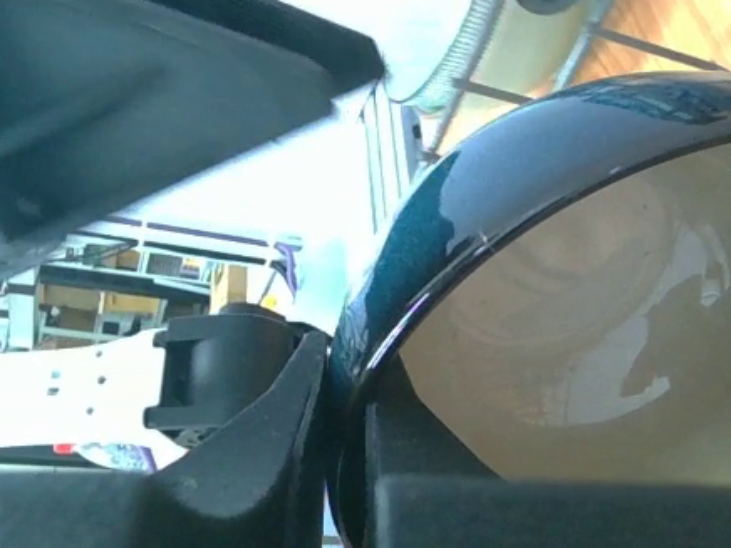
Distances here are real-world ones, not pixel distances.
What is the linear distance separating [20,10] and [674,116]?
0.426 feet

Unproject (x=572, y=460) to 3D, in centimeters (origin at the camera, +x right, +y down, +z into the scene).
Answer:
(4.8, 4.3, 16.7)

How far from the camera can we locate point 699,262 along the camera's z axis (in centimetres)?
15.3

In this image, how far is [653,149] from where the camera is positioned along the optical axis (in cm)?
9.4

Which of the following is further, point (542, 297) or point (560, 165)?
point (542, 297)

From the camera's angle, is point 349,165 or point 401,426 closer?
point 401,426

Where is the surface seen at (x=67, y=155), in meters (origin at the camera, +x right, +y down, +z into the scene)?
(-0.067, -0.027, 0.162)

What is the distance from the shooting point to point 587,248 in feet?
0.491

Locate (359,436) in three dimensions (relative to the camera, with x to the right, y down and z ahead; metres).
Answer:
(-0.001, 0.022, 0.099)

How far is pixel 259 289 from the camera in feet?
3.106

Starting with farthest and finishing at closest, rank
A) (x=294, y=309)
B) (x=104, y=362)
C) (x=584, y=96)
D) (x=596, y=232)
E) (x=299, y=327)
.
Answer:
(x=294, y=309) > (x=299, y=327) > (x=104, y=362) > (x=596, y=232) > (x=584, y=96)

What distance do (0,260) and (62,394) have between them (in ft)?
0.937

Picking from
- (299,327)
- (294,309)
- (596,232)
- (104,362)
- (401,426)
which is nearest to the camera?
(401,426)

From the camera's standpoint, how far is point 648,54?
0.290m

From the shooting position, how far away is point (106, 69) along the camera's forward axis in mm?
153

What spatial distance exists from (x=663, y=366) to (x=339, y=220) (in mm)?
557

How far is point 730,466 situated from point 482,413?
60 millimetres

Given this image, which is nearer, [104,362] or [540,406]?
[540,406]

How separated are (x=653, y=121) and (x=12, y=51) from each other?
0.130 m

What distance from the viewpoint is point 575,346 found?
0.161m

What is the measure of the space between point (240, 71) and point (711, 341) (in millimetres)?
120

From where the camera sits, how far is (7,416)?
419mm

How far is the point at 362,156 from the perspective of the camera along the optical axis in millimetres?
664
